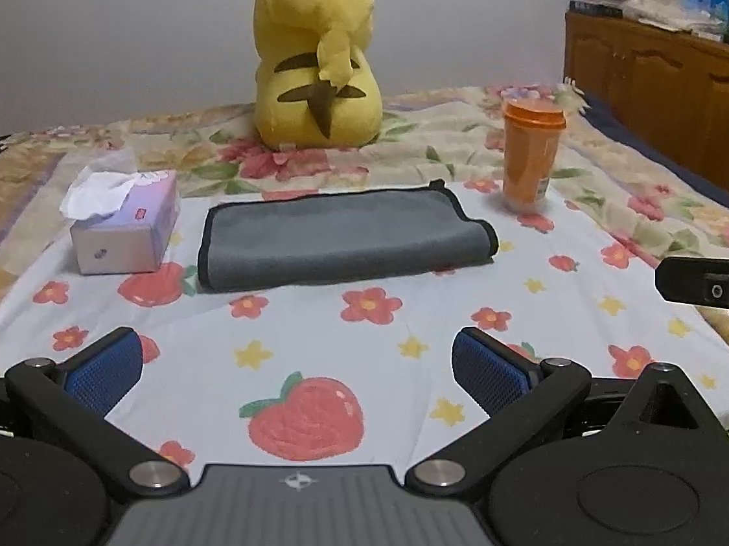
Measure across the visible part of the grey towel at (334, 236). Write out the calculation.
Actual size ≈ 30.0 cm
Edges: (199, 251), (486, 221)
Apparent size = √((486 - 199)² + (251 - 221)²) = 289 px
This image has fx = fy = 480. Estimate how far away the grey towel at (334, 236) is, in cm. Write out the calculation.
Depth = focal length × actual size / apparent size = 480 × 30.0 / 289 = 49.8 cm
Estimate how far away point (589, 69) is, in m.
1.708
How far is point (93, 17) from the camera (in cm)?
162.1
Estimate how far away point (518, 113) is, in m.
0.532
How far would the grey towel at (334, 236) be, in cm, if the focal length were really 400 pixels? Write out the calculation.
Depth = focal length × actual size / apparent size = 400 × 30.0 / 289 = 41.5 cm
